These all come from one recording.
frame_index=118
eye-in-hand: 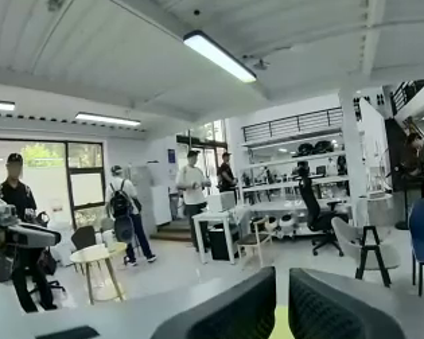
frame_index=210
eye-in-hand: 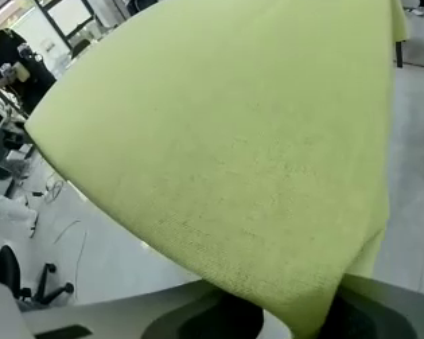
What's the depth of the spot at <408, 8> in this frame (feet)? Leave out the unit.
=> 2.6
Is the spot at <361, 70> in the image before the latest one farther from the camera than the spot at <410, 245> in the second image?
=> yes
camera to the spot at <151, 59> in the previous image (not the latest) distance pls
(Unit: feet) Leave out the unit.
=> 11.2
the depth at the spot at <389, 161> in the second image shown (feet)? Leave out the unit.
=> 3.2
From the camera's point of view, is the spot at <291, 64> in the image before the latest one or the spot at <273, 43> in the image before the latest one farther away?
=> spot at <291, 64> in the image before the latest one
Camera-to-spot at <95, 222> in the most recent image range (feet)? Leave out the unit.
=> 6.7
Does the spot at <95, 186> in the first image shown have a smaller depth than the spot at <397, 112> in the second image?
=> no
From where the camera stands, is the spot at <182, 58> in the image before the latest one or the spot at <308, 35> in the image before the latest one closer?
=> spot at <308, 35> in the image before the latest one
